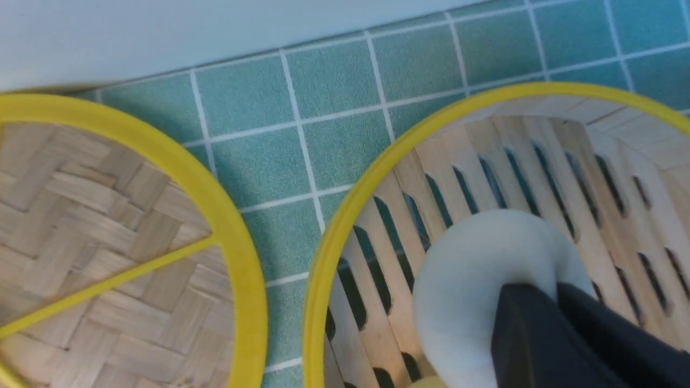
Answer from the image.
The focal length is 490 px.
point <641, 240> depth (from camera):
0.24 metres
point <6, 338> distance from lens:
0.19 metres
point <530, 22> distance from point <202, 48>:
0.19 metres
